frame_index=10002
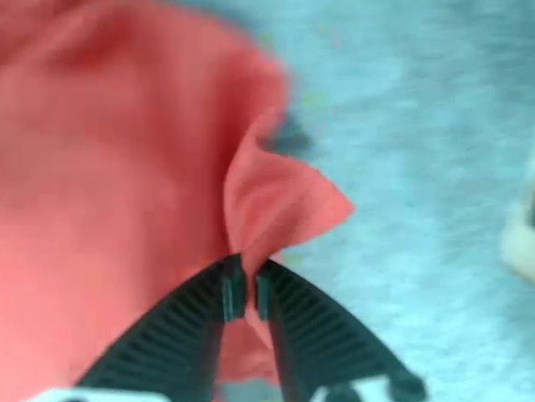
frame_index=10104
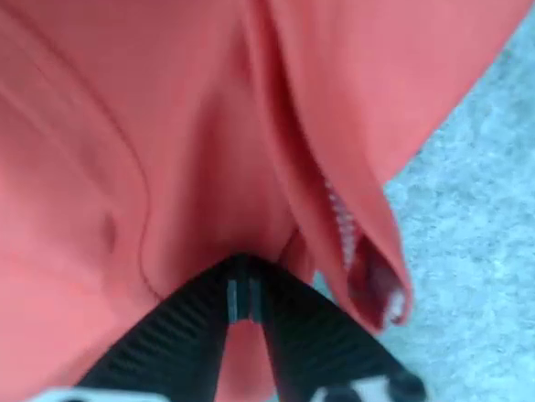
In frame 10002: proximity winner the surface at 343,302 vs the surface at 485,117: the surface at 485,117
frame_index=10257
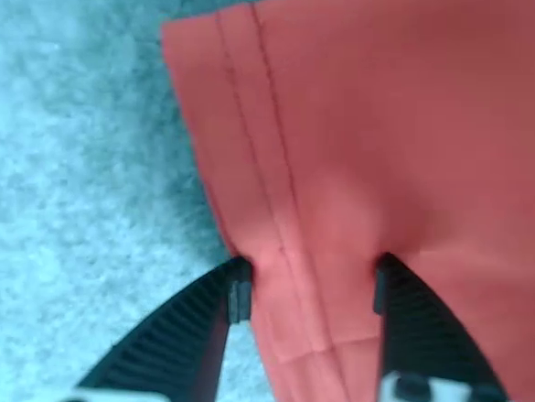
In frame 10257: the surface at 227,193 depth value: 0.106 m
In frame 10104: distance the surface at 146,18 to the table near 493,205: 0.115 m
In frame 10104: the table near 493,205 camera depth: 0.133 m
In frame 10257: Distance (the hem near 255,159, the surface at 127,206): 0.036 m
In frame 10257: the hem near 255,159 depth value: 0.102 m
